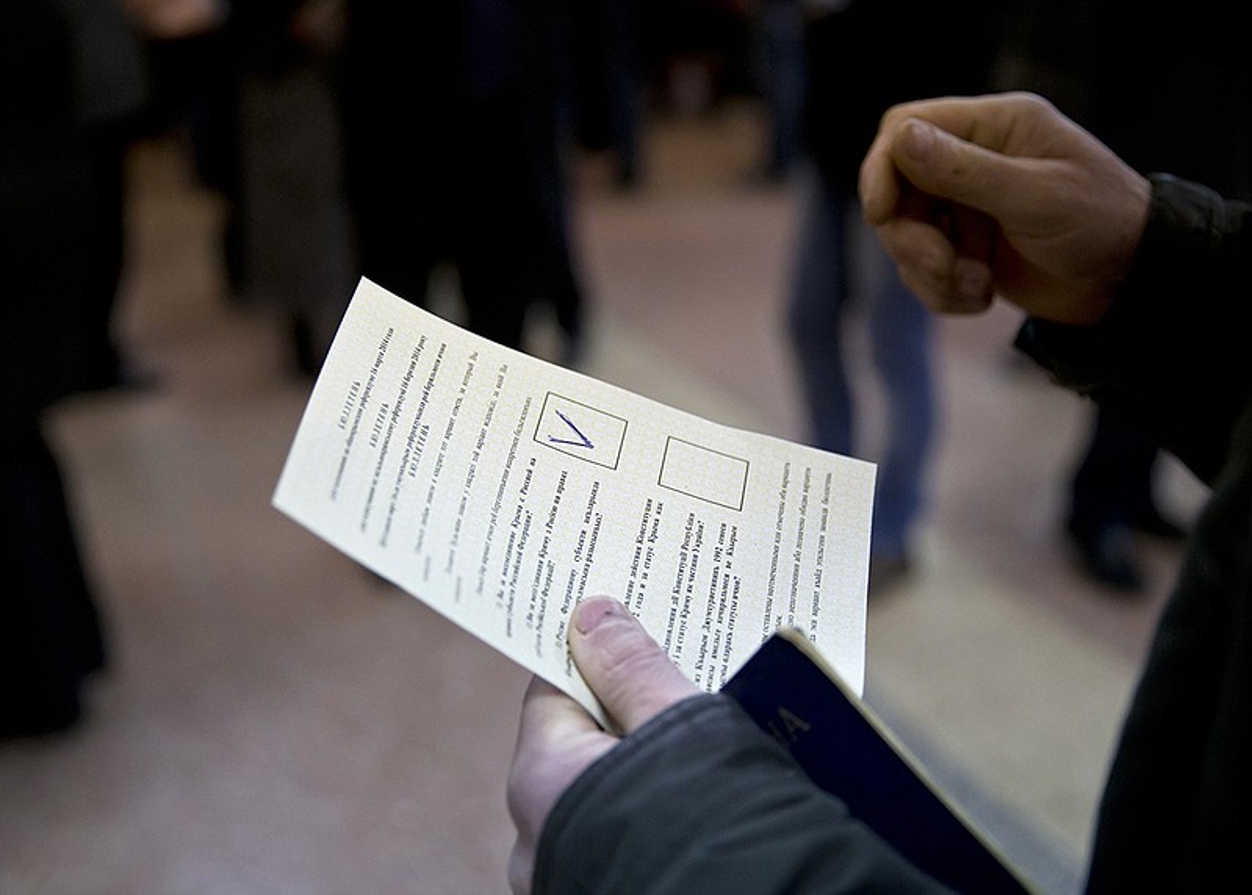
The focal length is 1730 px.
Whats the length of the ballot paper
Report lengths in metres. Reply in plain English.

The estimate for the length of the ballot paper is 0.195 m.

